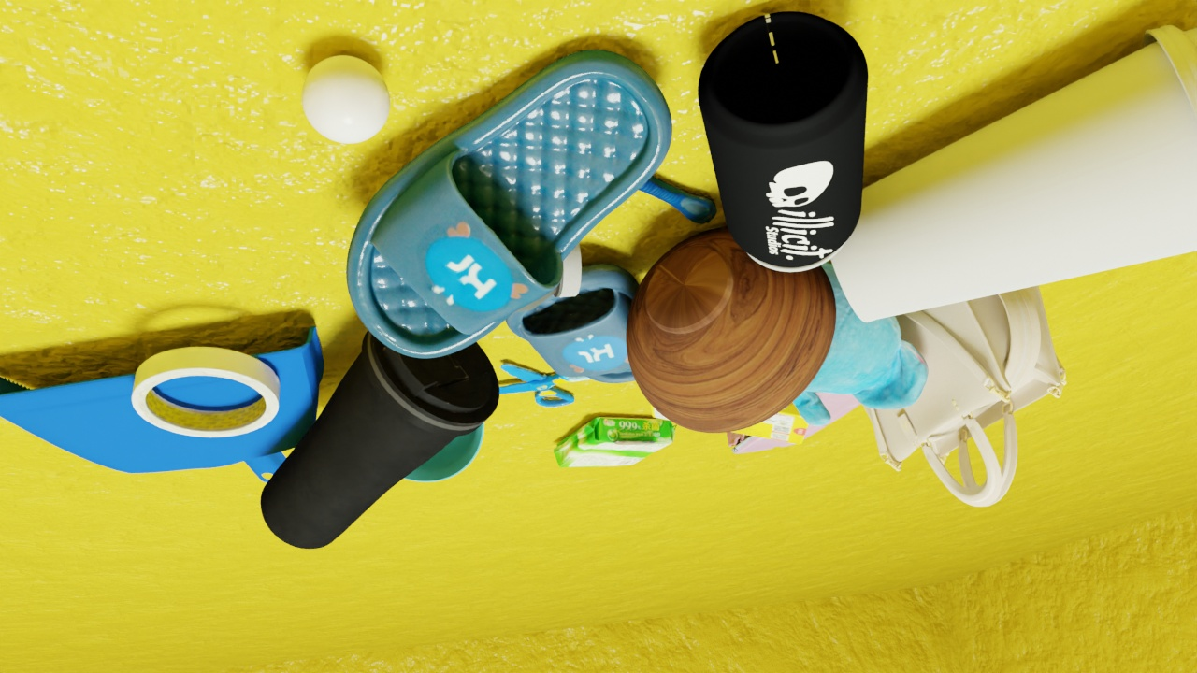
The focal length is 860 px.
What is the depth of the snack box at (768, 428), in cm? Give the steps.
Edges: (651, 409), (805, 435)
True size parallel to the image plane ≈ 15.0 cm
Apparent size = √((805 − 651)² + (435 − 409)²) = 156 px
Depth = focal length × true size / apparent size = 860 × 15.0 / 156 = 82.7 cm
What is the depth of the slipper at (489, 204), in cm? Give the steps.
Edges: (356, 310), (665, 101)
True size parallel to the image plane ≈ 19.8 cm
Apparent size = √((665 − 356)² + (310 − 101)²) = 373 px
Depth = focal length × true size / apparent size = 860 × 19.8 / 373 = 45.7 cm
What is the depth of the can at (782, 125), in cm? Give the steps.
Edges: (784, 11), (782, 271)
True size parallel to the image plane ≈ 14.1 cm
Apparent size = √((784 − 782)² + (271 − 11)²) = 260 px
Depth = focal length × true size / apparent size = 860 × 14.1 / 260 = 46.6 cm
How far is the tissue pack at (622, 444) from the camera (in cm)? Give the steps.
Edges: (558, 441), (673, 441)
True size parallel to the image plane ≈ 12.7 cm
Apparent size = 673 − 558 = 115 px
Depth = focal length × true size / apparent size = 860 × 12.7 / 115 = 95.0 cm
